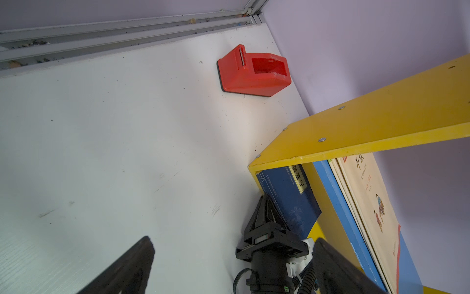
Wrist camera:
displacement to the red tape dispenser at 253,74, fingertip origin, gripper axes 1.5 inches to the right / 2.7 inches up / 10.6 inches forward
